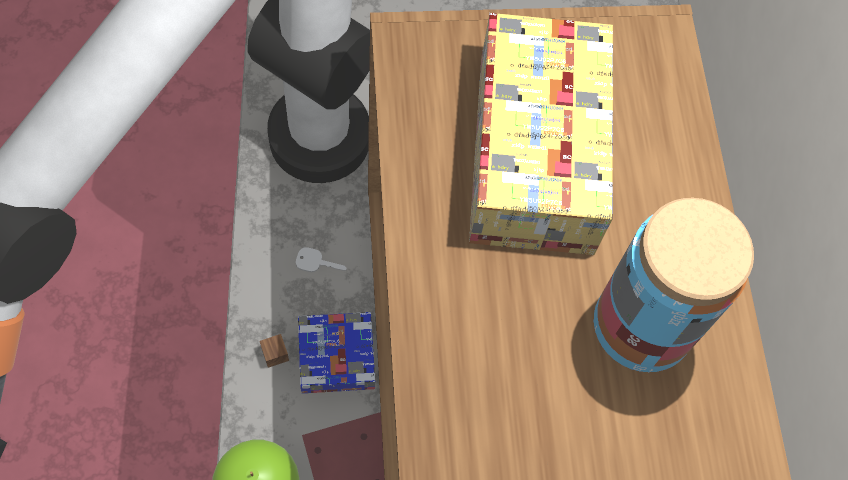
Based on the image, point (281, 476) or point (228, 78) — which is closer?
point (281, 476)

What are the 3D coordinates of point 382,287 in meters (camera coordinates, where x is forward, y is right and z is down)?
(1.121, -0.044, 0.051)

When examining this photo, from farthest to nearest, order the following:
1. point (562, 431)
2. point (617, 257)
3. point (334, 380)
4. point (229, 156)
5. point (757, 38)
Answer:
point (229, 156) > point (757, 38) > point (334, 380) > point (617, 257) > point (562, 431)

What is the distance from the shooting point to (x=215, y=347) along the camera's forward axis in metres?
1.733

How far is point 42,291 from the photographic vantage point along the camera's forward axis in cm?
175.7

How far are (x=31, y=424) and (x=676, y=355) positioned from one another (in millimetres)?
1247

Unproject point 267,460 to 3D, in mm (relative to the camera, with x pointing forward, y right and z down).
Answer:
(977, -146, 206)

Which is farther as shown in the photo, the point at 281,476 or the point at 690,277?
the point at 281,476

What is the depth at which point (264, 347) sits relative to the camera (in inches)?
42.28

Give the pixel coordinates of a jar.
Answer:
[673,284]

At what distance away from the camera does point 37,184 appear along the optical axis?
32.27 inches

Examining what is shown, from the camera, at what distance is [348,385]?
3.495 ft

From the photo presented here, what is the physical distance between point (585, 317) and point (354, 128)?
47.4 centimetres

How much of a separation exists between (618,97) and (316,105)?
1.122ft

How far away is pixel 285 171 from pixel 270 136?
0.043 m

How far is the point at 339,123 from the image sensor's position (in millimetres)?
1125

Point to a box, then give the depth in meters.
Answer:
[336,352], 1.071 meters

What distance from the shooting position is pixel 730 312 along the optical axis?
79.1 cm

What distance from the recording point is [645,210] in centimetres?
82.2
